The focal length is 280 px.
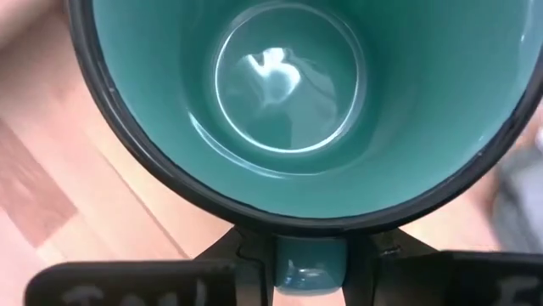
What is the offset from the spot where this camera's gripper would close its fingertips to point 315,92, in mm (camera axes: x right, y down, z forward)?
(10, -48, 21)

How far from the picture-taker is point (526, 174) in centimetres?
21.3

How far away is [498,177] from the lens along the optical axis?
223 millimetres

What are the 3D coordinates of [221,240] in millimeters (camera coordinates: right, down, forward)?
(-12, 21, 67)

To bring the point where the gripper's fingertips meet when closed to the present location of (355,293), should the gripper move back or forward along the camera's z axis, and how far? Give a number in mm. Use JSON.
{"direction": "back", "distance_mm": 34}

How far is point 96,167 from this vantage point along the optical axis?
0.741ft

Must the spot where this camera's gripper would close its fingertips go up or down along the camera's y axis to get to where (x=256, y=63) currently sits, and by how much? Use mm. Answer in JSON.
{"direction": "up", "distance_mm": 61}

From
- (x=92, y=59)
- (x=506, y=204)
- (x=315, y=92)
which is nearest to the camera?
(x=92, y=59)

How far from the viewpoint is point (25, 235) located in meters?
0.22

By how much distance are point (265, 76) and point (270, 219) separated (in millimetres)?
83

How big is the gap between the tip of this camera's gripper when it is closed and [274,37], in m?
0.08

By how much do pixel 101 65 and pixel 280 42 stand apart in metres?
0.08

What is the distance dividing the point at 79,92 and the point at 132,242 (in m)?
0.13

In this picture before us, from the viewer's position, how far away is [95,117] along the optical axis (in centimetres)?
22.9

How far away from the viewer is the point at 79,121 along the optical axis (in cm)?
22.9

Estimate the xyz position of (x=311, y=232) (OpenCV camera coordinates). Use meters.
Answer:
(0.009, 0.018, 0.065)

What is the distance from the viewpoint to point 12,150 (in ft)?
0.74

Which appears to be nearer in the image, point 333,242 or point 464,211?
point 333,242

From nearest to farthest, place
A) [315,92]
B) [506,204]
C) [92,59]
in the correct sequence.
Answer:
[92,59], [315,92], [506,204]

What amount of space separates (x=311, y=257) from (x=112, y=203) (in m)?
0.20

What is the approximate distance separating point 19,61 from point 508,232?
0.42 m

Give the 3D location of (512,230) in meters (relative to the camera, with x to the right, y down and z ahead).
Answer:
(0.186, 0.059, 0.211)

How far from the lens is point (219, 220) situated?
0.22 metres

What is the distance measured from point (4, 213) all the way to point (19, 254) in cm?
3.6

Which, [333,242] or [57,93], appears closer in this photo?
[333,242]

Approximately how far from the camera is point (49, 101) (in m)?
0.23

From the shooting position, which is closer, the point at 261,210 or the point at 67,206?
the point at 261,210
